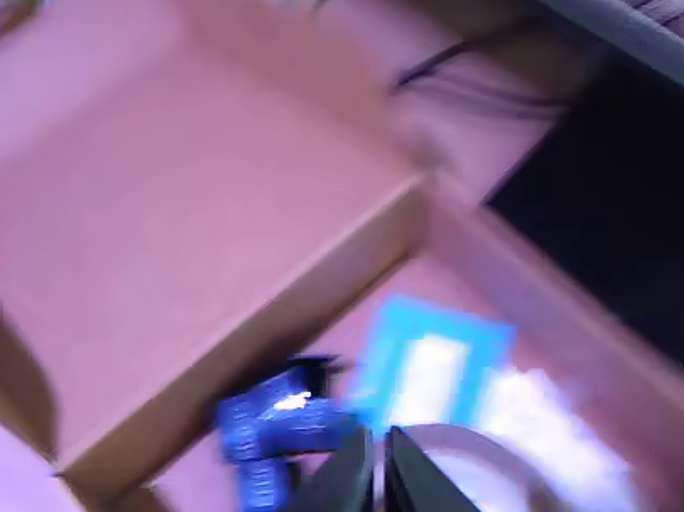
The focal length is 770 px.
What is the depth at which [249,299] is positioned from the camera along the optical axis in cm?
38.3

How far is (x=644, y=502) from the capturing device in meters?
0.345

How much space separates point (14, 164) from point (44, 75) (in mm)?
64

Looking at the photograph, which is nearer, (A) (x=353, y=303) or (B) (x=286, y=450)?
(B) (x=286, y=450)

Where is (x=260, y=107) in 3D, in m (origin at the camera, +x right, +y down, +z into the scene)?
(-0.046, -0.085, 0.443)

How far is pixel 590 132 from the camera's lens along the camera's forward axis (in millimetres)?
426

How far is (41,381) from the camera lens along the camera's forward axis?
37.3 centimetres

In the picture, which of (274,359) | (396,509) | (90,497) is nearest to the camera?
(396,509)

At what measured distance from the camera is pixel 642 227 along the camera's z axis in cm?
39.6

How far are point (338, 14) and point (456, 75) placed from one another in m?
0.086

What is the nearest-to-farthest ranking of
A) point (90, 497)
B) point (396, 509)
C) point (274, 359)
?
point (396, 509) < point (90, 497) < point (274, 359)

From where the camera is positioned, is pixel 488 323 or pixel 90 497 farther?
pixel 488 323

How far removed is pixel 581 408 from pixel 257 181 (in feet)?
0.670

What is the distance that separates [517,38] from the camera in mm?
470

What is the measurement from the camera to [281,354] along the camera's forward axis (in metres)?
0.367

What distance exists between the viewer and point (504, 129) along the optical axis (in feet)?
1.447

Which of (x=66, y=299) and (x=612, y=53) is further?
(x=66, y=299)

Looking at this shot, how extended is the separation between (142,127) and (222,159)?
0.052 meters

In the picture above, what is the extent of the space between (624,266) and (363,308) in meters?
0.133

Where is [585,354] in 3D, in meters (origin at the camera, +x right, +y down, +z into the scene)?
(0.109, 0.044, 0.340)

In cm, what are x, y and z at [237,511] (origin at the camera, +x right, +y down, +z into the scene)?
(-4.7, 11.5, 34.4)

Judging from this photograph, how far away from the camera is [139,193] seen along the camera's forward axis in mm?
420

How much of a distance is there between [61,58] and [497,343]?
30.5cm
